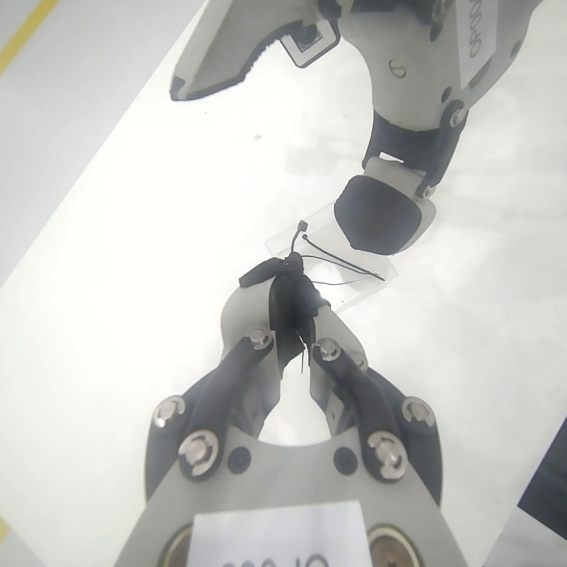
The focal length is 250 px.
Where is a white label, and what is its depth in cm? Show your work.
Location: (318, 542)
Opposite edges: (191, 540), (367, 540)
Size in pixels = 367 - 191 = 176 px
Actual size ≈ 3.3 cm
Depth = focal length * actual size / size in pixels = 250 * 3.3 / 176 = 4.7 cm
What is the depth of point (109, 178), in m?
0.319
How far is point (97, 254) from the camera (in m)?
0.307
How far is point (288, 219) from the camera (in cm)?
28.4
